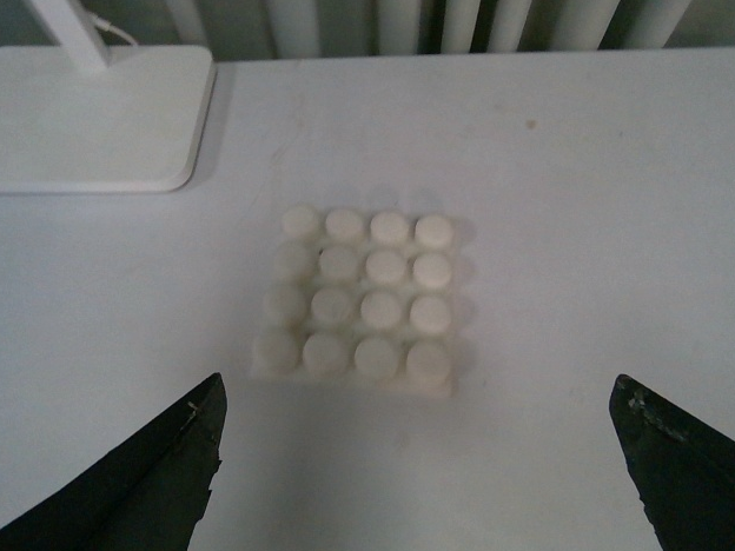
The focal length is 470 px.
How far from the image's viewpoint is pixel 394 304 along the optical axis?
0.300 meters

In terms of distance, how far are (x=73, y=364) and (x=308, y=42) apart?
1.107 ft

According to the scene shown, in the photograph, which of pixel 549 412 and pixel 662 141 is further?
pixel 662 141

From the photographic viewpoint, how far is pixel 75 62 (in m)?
0.384

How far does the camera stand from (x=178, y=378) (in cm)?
28.2

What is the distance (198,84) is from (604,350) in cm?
36.1

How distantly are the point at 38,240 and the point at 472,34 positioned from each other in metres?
0.401

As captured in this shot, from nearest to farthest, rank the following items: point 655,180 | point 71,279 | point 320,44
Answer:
1. point 71,279
2. point 655,180
3. point 320,44

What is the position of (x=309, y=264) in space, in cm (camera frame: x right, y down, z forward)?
(-3.9, -0.7, 31.5)

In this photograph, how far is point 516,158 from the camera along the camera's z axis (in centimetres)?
36.0

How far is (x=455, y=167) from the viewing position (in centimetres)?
35.6

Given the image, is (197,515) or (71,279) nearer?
(197,515)

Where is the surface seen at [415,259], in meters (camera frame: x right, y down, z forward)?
(0.032, -0.011, 0.316)

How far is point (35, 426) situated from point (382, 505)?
0.672ft

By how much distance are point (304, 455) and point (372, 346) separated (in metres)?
0.072

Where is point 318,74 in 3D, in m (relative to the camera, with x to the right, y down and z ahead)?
(-0.043, -0.175, 0.411)

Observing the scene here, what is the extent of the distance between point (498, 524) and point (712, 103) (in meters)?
0.378

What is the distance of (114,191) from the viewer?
343 mm

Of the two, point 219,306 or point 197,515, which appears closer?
point 197,515

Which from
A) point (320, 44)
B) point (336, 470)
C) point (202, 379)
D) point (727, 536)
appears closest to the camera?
point (727, 536)

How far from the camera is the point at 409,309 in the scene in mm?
301

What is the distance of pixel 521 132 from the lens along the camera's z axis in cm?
37.4

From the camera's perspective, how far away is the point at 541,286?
30.6 cm
